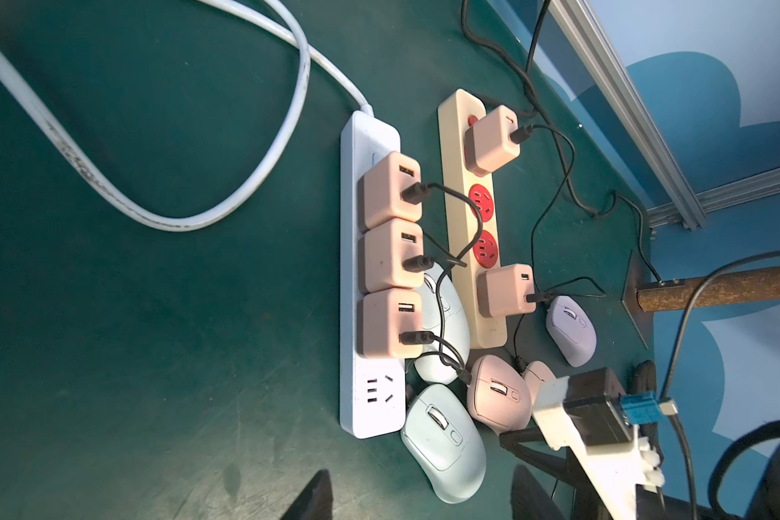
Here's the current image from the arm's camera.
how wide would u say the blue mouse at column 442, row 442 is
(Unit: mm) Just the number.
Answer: 57
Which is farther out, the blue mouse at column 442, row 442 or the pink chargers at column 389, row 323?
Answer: blue mouse
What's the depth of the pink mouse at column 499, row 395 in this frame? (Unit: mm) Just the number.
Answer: 282
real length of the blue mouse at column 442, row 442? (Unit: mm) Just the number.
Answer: 97
